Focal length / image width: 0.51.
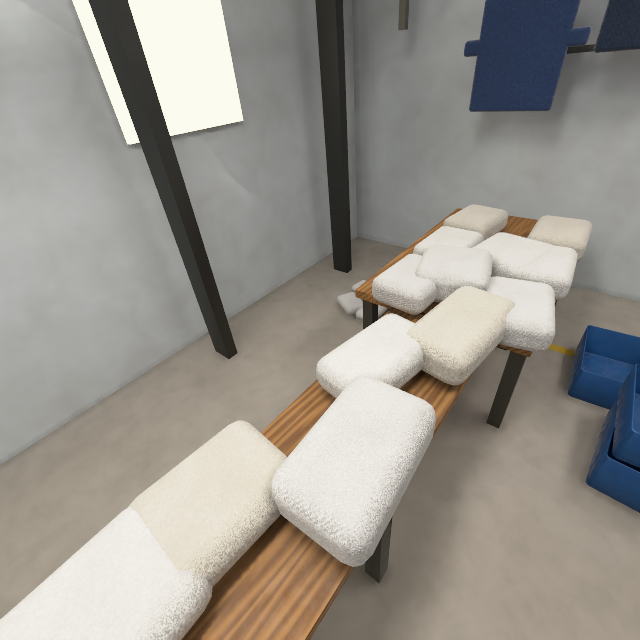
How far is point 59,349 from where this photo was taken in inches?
94.15

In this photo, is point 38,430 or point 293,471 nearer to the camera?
point 293,471

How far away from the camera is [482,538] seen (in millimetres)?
1743

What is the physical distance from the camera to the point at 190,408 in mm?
2600

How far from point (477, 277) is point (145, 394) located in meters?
2.604

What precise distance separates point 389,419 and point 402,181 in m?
3.546

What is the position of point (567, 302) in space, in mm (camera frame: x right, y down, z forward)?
(2374, -168, 3251)

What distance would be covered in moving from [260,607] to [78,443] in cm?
210.8

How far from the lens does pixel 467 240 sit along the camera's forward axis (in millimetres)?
2392

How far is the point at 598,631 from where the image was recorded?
56.44 inches

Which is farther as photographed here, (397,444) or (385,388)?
(385,388)

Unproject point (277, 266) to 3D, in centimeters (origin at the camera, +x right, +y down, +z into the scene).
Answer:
(-48.0, -60.4, 382.6)

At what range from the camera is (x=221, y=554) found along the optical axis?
997 mm

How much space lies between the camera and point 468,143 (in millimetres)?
3398

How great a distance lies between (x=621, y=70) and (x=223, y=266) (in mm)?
3516

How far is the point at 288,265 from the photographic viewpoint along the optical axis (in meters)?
3.963

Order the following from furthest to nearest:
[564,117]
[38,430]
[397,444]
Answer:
1. [564,117]
2. [38,430]
3. [397,444]

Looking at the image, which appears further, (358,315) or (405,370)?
(358,315)

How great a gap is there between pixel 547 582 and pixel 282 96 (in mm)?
3906

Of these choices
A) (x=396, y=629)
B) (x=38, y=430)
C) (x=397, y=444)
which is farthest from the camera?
(x=38, y=430)

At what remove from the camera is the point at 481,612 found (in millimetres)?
1514

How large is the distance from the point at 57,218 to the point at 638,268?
461.8 centimetres

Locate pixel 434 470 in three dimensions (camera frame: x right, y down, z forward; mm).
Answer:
(692, 910, 2049)
